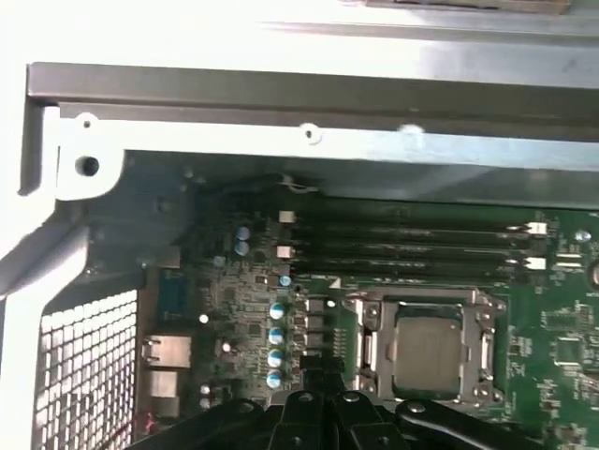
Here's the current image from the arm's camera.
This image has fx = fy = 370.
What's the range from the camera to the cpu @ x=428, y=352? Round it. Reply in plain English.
9 inches from the camera.
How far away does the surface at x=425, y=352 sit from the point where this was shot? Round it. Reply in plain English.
Close to 9 inches.
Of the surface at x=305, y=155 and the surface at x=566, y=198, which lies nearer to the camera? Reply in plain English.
Closer: the surface at x=305, y=155
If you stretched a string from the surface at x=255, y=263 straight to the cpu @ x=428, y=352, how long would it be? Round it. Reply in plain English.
~5 inches
